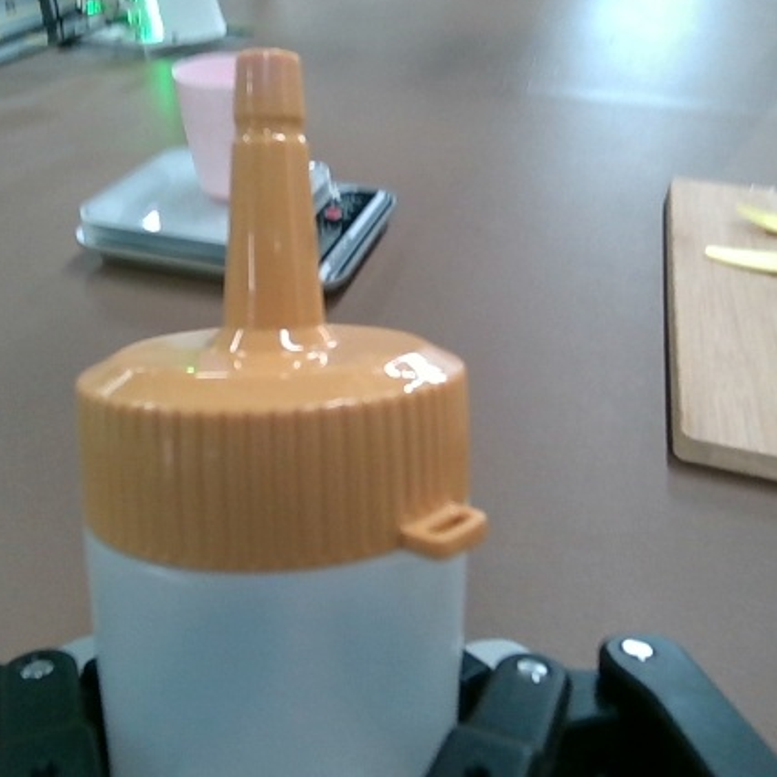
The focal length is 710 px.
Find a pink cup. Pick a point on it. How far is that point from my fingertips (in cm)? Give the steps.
Where the fingertips would meet: pixel (314, 599), depth ≈ 16.4 cm
Pink cup: pixel (203, 77), depth ≈ 45.7 cm
Ahead = object depth - fingertip depth = 45.7 - 16.4 = 29.3 cm
Right of the fingertips ≈ -9.1 cm
Down from the fingertips ≈ -23.1 cm
Distance = √(ahead² + right² + down²) = √(29.3² + (-9.1)² + (-23.1)²) = 38.4 cm
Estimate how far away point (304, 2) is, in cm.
128.6
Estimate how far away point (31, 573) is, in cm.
29.4
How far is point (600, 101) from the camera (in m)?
0.807
